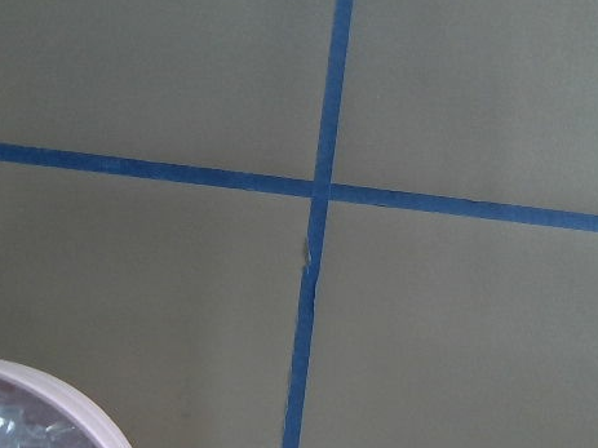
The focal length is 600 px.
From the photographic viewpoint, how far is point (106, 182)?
0.350 m

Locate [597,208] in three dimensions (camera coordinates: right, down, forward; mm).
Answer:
(179, -9, 351)

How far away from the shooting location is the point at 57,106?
351 mm

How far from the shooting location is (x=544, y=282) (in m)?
0.350

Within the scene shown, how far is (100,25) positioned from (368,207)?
0.612 ft

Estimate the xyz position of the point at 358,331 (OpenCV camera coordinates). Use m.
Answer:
(0.035, 0.063, 0.348)

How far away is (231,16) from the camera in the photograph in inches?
13.89

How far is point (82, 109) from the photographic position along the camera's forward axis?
351 millimetres

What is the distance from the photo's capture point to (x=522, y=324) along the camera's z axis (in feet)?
1.145

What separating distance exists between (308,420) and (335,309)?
6.7cm

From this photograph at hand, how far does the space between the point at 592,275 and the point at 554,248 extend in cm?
2.8

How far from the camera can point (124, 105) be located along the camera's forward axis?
0.351m

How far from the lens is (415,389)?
347 mm

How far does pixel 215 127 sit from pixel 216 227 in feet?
0.192

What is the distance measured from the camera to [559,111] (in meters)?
0.352

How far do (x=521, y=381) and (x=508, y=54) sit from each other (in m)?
0.195

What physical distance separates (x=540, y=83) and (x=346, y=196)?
0.440 feet

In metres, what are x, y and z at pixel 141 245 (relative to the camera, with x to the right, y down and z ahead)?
(-0.091, 0.013, 0.349)
